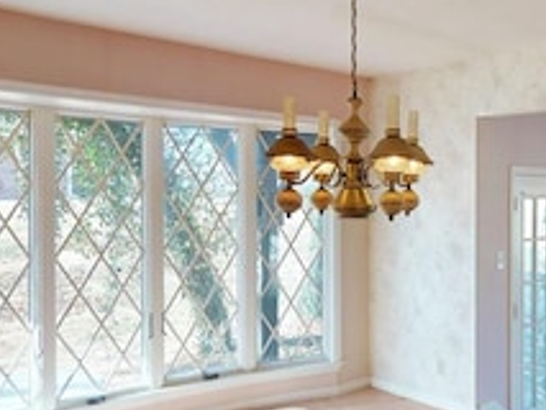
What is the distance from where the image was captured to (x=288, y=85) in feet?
15.7

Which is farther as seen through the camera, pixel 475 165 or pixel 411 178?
pixel 475 165

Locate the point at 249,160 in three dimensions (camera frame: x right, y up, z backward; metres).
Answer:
(-0.10, 0.33, -4.76)

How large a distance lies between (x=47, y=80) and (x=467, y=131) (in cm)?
263

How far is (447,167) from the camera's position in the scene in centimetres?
451

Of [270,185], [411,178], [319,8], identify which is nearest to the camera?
[411,178]

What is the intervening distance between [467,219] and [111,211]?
2.36 m

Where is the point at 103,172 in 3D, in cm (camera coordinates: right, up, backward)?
(-97, 20, -434)

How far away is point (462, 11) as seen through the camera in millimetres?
3167

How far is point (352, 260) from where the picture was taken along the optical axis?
509cm

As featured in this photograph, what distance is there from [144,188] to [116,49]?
2.88 feet

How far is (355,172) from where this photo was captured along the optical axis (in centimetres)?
241

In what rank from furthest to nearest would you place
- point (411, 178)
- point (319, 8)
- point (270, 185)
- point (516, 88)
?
1. point (270, 185)
2. point (516, 88)
3. point (319, 8)
4. point (411, 178)

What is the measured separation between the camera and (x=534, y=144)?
4.75 m

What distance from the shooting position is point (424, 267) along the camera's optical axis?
4709mm

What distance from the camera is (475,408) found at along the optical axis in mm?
4312

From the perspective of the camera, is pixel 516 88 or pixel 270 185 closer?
pixel 516 88

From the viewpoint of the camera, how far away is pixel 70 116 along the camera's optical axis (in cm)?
423

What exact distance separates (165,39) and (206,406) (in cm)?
246

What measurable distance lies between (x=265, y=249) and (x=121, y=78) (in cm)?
154

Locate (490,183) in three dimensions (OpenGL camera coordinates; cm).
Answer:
(163, 16, -444)

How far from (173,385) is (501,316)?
7.73 feet

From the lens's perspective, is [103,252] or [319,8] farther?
[103,252]
